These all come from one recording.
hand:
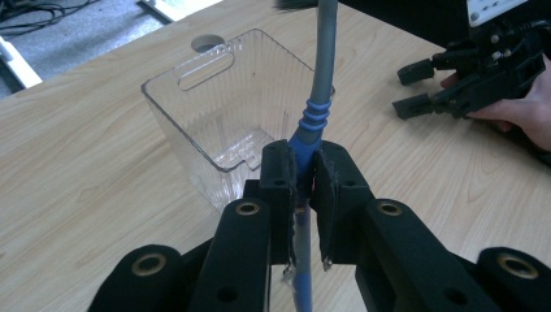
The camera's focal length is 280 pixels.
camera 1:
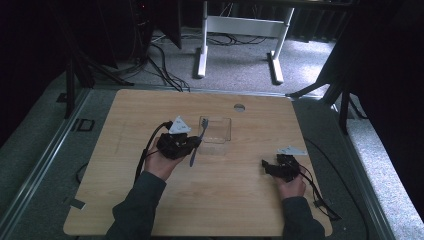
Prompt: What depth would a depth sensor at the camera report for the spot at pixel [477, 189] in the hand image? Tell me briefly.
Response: The camera is 0.285 meters from the spot at pixel [477, 189] in the hand image.

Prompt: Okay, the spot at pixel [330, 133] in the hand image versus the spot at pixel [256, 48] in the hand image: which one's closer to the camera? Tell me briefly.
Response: The spot at pixel [256, 48] in the hand image is in front.

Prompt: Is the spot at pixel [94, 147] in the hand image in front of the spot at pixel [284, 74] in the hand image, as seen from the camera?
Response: no

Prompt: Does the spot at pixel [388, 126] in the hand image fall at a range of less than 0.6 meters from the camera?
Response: yes

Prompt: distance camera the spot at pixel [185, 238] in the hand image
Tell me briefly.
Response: Maybe 0.242 meters.

